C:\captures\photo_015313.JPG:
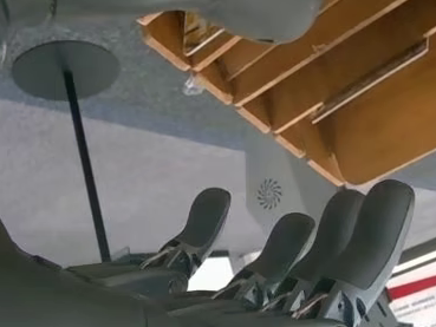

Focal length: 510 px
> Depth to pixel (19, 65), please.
1.5 metres
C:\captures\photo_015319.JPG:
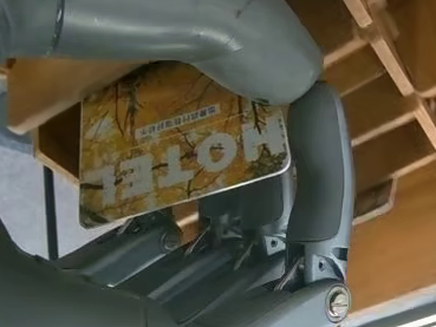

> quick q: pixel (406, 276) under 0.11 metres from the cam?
no
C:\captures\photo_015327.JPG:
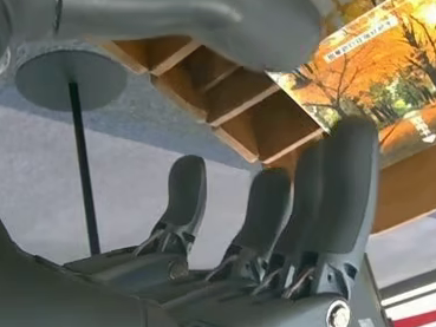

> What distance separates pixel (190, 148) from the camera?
1.9 metres
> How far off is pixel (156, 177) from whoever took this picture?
2.1 metres
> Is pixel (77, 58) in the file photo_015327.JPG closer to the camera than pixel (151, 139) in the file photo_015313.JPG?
yes
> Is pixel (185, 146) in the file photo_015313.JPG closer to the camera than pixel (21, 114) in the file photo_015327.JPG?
no
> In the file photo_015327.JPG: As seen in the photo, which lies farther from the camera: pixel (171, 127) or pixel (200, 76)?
pixel (171, 127)
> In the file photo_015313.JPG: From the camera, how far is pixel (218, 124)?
2.0 metres
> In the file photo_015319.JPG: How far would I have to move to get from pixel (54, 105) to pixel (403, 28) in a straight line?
0.1 metres
